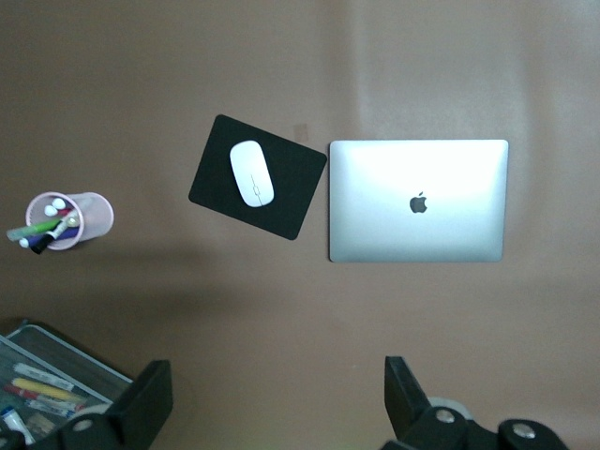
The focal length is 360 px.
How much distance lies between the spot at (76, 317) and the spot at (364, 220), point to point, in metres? roughly 0.567 metres
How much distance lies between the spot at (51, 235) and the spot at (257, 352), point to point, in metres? roughly 0.394 metres
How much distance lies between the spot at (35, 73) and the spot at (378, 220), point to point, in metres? roughly 0.650 metres
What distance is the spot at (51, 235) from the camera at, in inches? roughly 21.7 inches
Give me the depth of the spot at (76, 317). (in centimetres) roughly 68.2 centimetres
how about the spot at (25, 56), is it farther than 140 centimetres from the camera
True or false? false
